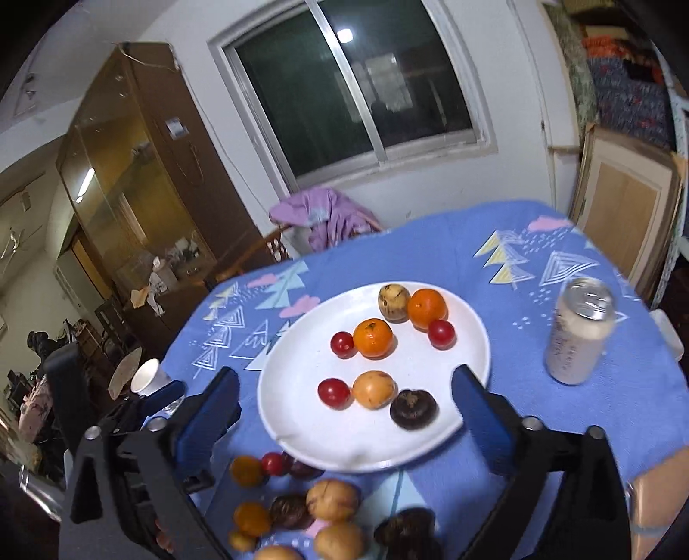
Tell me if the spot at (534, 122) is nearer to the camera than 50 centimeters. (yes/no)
No

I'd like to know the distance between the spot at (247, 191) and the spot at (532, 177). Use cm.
Approximately 154.2 centimeters

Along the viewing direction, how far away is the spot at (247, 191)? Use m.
Approximately 1.353 meters

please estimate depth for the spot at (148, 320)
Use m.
Approximately 1.341 meters

